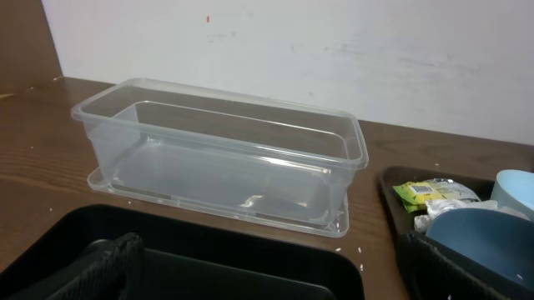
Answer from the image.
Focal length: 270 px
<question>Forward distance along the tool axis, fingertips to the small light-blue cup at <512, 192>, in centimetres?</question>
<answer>21.0</answer>
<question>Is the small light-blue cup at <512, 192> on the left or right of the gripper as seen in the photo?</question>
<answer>right</answer>
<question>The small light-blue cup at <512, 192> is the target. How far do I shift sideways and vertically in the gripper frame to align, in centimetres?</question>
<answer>30.7 right, then 12.4 down</answer>
